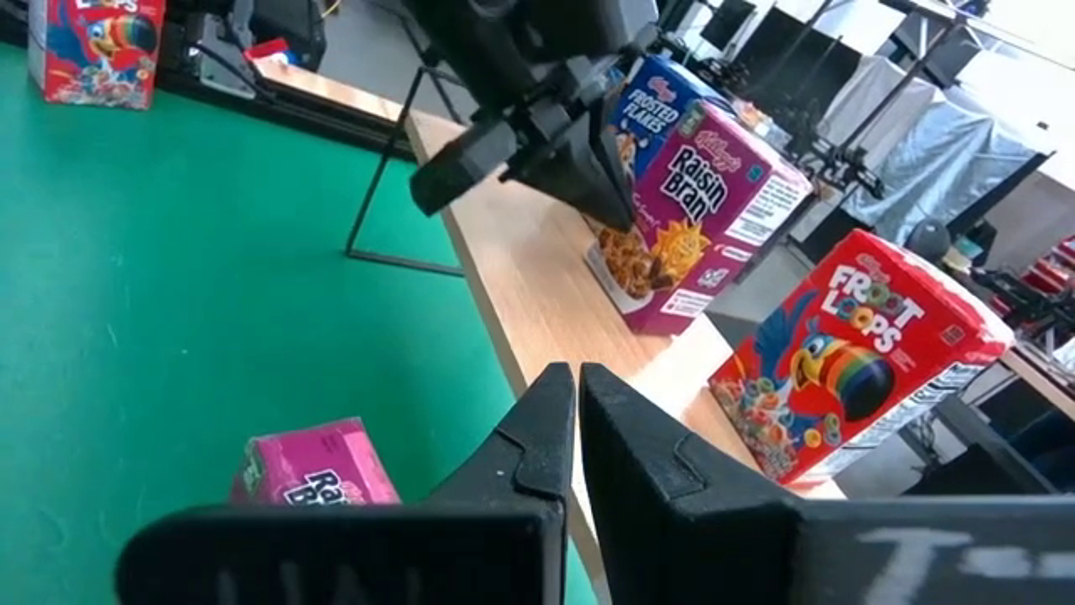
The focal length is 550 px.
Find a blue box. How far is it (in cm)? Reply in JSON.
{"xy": [662, 89], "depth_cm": 37.5}
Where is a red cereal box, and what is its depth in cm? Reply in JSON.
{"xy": [870, 345], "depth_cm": 25.2}
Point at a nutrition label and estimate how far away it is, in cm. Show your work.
Position in the image: (770, 207)
Opposite edges: (742, 241), (790, 183)
Size in the image = sqrt((790 - 742)^2 + (241 - 183)^2) = 75 px
True size ≈ 3.8 cm
Distance from the camera = focal length * true size / size in the image = 550 * 3.8 / 75 = 27.9 cm
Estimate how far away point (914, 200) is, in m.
3.779
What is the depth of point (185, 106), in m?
0.534
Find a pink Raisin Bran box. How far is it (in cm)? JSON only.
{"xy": [718, 190], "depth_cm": 29.4}
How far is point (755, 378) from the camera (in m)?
0.297
